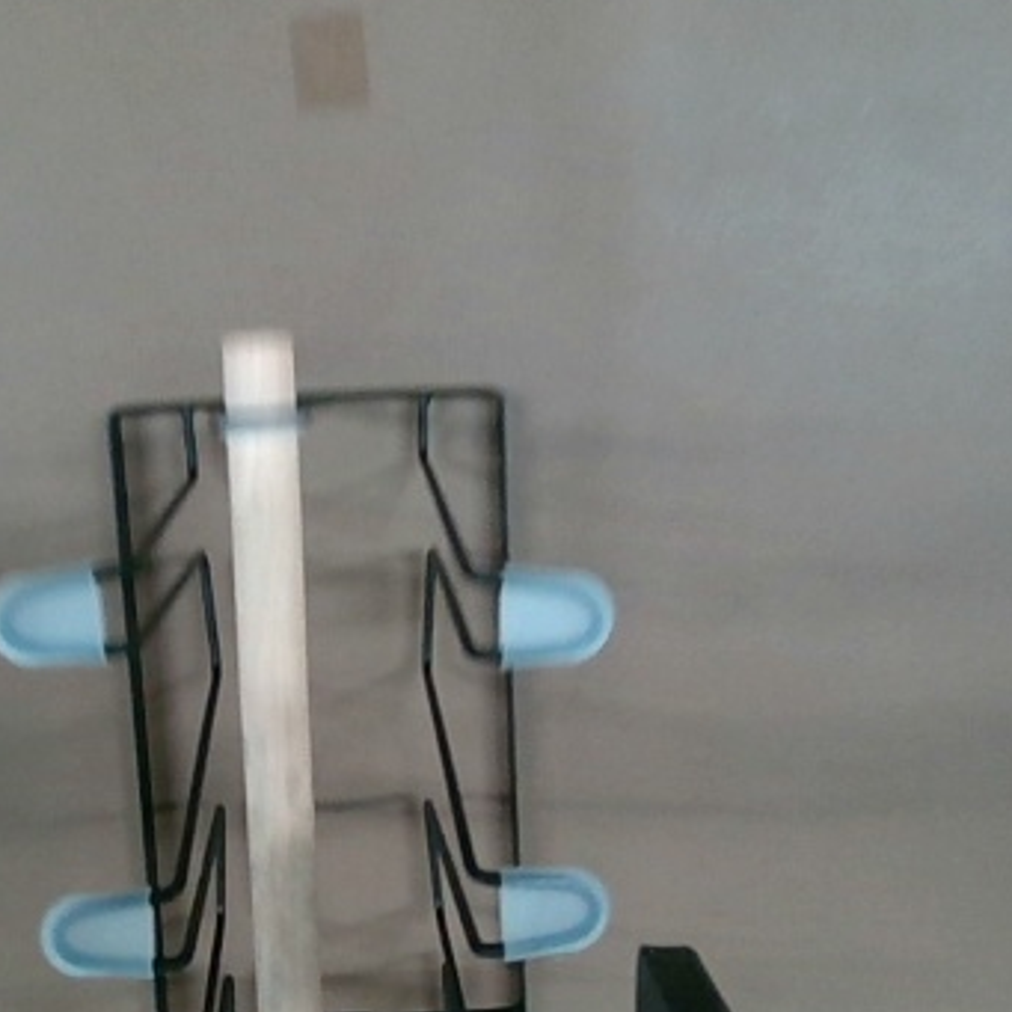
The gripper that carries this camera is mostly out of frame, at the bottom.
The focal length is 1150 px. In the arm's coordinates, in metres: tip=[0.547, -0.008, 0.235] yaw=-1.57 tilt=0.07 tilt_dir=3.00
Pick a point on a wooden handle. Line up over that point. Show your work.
Wooden handle: at (274, 764)
Spot straight below the gripper: (351, 609)
Gap right in the picture ≈ -0.011 m
Gap up in the picture ≈ 0.006 m (as if seen from straight overhead; perspective puts the point's pixel below the landing spot)
Picture right, in the arm's axes = (cos(yaw), sin(yaw)) = (cos(-1.57), sin(-1.57)) = (0.001, -1.000)
Picture up, in the arm's axes = (-sin(yaw), cos(yaw)) = (1.000, 0.001)
Move = gap right × picture right + gap up × picture up = -0.011 × (0.001, -1.000) + 0.006 × (1.000, 0.001) = (0.006, 0.011) m
Target = tip + move = (0.547, -0.008) + (0.006, 0.011) = (0.553, 0.003) m
Length of the move = √(0.006² + 0.011²) = 0.013 m
Lined up to begin with (within 0.02 m)? 0.013 < 0.02, so yes
